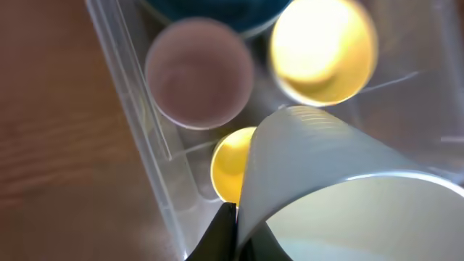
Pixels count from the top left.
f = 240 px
How far apart are the small yellow cup near (228,163) and the pink cup near (197,72) in real space, point to point (meters)? Just the number. 0.143
The pink cup near (197,72) less wide than 0.1 metres? Return a boolean. True
Which one is closer up, the yellow bowl or the pink cup near (197,72)? pink cup
